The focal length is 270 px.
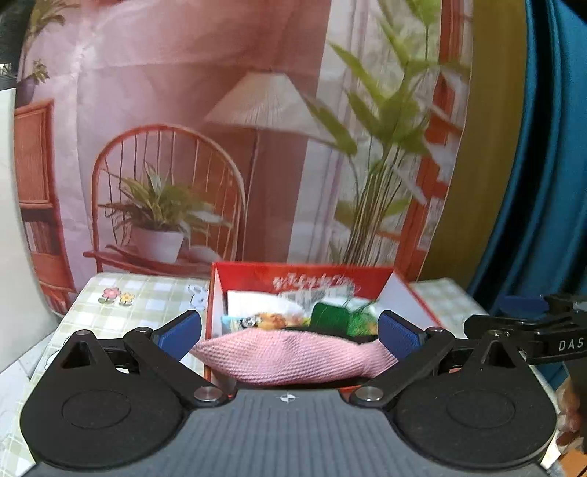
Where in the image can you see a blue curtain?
(543,184)

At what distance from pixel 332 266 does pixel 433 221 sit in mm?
385

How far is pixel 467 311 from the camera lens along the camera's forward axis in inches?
22.00

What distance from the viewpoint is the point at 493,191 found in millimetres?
619

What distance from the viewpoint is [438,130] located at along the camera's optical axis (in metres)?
0.539

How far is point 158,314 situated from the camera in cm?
43.7

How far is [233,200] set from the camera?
591mm

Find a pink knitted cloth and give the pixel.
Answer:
(294, 358)

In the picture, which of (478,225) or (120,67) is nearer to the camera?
(120,67)

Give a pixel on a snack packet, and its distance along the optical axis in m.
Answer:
(257, 321), 0.347 m

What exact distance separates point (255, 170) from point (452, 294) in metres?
0.572

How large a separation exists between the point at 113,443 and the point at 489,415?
8.4cm

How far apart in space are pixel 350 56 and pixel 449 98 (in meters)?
0.260

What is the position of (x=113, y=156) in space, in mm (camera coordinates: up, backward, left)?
(210, -522, 407)

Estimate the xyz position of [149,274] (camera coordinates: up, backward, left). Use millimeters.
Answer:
(-69, -653, 363)

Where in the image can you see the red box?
[301, 273]

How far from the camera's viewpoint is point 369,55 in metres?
0.463

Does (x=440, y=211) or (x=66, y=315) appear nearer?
(x=66, y=315)

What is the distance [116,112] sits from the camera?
0.477 m

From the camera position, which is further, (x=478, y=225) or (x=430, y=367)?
(x=478, y=225)

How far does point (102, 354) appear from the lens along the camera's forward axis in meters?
0.071
